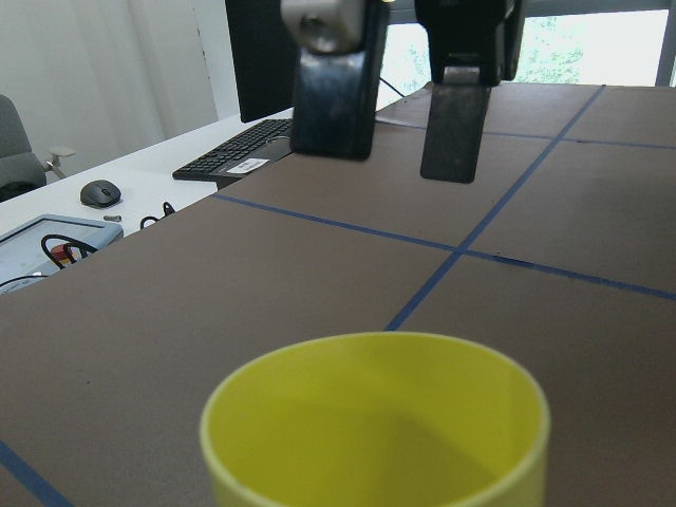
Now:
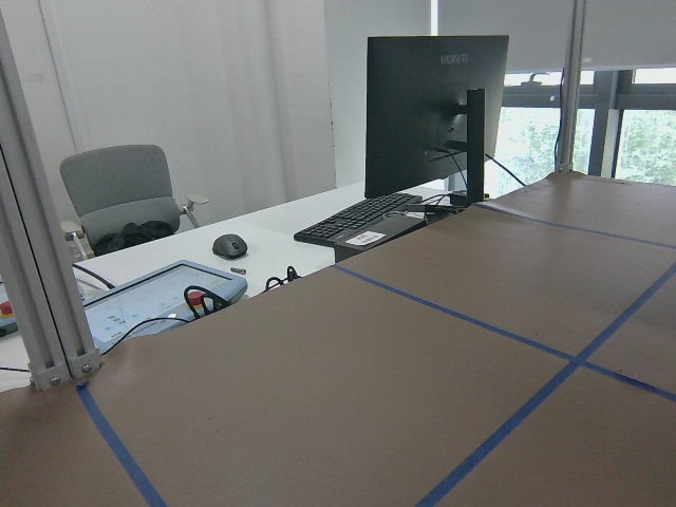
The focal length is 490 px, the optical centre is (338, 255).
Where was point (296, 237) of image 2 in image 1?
[175, 175]
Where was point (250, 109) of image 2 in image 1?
[108, 44]
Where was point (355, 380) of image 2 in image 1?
[241, 304]
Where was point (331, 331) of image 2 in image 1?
[212, 259]
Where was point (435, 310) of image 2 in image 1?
[321, 223]
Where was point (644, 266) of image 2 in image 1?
[516, 157]
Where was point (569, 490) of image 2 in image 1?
hidden
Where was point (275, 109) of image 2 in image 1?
[137, 42]
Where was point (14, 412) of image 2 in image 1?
out of view
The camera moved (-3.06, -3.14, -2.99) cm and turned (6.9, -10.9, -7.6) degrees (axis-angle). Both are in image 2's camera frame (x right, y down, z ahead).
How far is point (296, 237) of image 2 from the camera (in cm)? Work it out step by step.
Same point in image 1: (175, 175)
Lens distortion: small
With the camera's turn undone = (175, 175) rotated by (-6.9, 10.9, 7.6) degrees = (282, 223)
Disparity in x = 282 - 296 = -14 px
Pixels from centre = 282 - 338 = -56 px
Depth = (focal length * move right - pixels from centre * move ahead) / disparity = (490 * (-3.06) - (-56) * (-2.99)) / (-14) = (-1499.4 - 167.44) / (-14) = -1666.84 / (-14) = 119.1 cm
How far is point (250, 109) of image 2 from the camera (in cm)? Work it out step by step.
Same point in image 1: (108, 44)
Lens distortion: small
With the camera's turn undone = (108, 44) rotated by (-6.9, 10.9, 7.6) degrees = (243, 102)
Disparity in x = 243 - 250 = -7 px, too small to triangulate
Depth: about 260.8 cm
